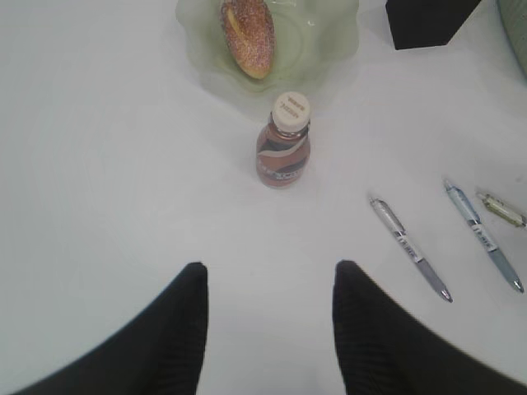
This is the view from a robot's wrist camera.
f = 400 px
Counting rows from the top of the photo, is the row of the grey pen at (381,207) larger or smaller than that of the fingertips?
smaller
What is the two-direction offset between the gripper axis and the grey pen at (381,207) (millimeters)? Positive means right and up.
[133, -123]
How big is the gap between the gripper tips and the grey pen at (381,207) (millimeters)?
380
